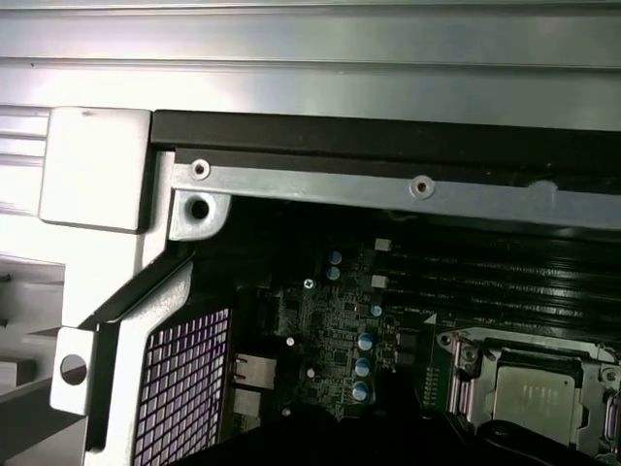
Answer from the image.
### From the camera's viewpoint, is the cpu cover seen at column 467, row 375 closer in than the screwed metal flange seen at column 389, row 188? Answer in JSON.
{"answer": false}

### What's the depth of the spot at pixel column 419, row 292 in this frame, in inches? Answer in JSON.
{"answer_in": 8.6}

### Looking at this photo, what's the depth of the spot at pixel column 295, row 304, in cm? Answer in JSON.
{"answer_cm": 23.3}

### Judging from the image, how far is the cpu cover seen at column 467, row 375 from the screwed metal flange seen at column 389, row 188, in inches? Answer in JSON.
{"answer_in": 6.6}

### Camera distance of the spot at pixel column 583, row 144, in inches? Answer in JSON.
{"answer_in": 2.8}

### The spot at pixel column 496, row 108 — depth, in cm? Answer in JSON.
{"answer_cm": 23.4}

